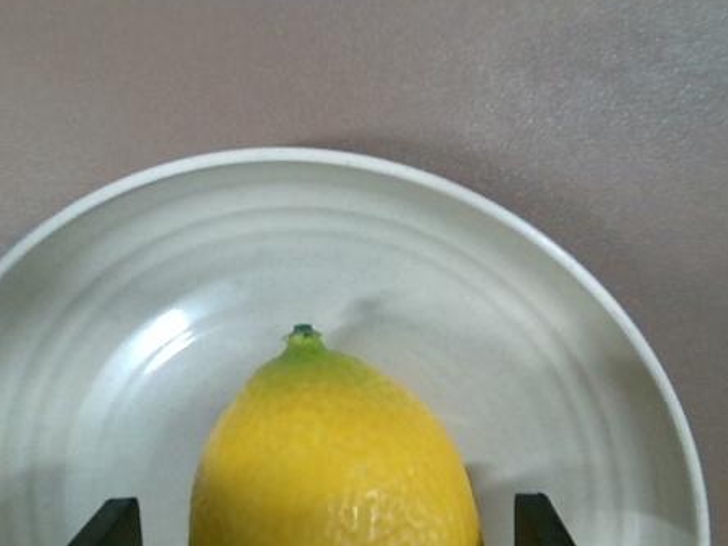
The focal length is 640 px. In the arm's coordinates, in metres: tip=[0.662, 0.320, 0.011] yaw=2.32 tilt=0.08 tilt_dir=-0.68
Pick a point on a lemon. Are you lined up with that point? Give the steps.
Lemon: pixel (335, 517)
Going straight down, the gripper lands at: (329, 504)
Error right in the picture ≈ 0.008 m
Error up in the picture ≈ 0.022 m, after correcting for the viewing angle (in raw pixels, the point is below the landing spot)
Picture right, in the arm's axes = (cos(yaw), sin(yaw)) = (cos(2.32), sin(2.32)) = (-0.681, 0.732)
Picture up, in the arm's axes = (-sin(yaw), cos(yaw)) = (-0.732, -0.681)
Move = error right * picture right + error up * picture up = 0.008 * (-0.681, 0.732) + 0.022 * (-0.732, -0.681) = (-0.022, -0.009) m
Target = tip + move = (0.662, 0.320) + (-0.022, -0.009) = (0.640, 0.311) m
Distance to move = sqrt((-0.022)^2 + (-0.009)^2) = 0.024 m
Lined up (within 0.02 m)? 0.024 >= 0.02, so no
